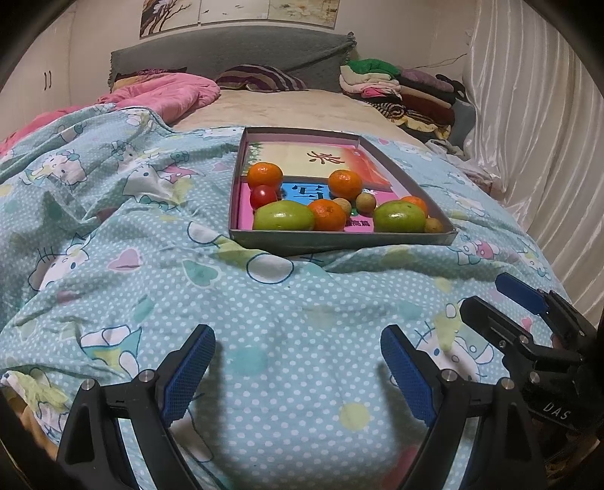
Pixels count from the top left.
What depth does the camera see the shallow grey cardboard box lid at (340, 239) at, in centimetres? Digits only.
17.7
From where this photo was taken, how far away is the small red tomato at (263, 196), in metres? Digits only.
0.211
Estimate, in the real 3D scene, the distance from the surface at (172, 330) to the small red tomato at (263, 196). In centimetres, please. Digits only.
14.3
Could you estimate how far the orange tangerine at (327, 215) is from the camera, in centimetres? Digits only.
19.2
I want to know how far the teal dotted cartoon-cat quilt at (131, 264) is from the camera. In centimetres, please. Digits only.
15.8
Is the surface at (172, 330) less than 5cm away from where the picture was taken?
no
